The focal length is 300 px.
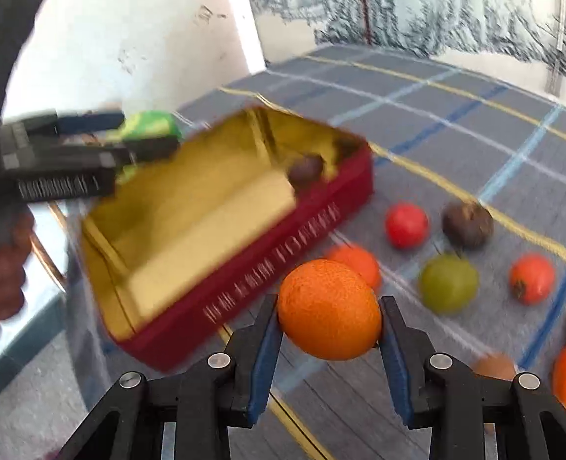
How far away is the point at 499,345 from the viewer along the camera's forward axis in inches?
5.55

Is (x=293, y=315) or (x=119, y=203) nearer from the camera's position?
(x=293, y=315)

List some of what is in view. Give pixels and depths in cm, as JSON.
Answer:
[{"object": "red toffee tin", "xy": [248, 265], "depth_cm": 19.0}]

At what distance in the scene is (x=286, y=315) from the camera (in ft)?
0.345

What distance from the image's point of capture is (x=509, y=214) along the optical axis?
204mm

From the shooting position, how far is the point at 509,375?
0.374 ft

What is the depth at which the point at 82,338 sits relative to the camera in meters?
0.223

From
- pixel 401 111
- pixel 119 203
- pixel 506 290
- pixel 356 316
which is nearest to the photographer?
pixel 356 316

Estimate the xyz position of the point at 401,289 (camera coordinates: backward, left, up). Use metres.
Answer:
(-0.190, -0.078, -0.041)

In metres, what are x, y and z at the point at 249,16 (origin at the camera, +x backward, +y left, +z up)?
(-0.935, 0.158, 0.794)

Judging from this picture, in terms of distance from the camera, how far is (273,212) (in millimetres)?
273

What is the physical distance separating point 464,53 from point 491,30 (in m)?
0.096

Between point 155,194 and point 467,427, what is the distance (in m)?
0.328

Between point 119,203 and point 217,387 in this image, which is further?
point 119,203

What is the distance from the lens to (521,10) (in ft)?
1.144

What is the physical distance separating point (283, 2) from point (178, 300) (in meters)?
0.997

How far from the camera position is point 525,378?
0.057 m

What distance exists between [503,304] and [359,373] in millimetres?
106
